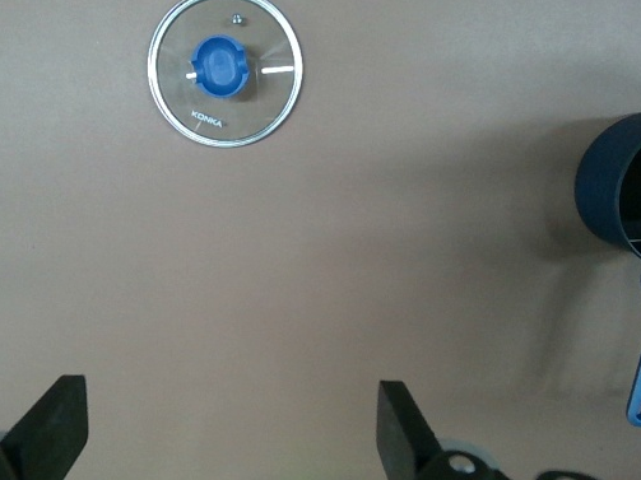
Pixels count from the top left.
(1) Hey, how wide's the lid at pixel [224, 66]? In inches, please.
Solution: roughly 6.8 in
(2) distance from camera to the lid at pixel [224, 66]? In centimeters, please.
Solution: roughly 50.6 cm
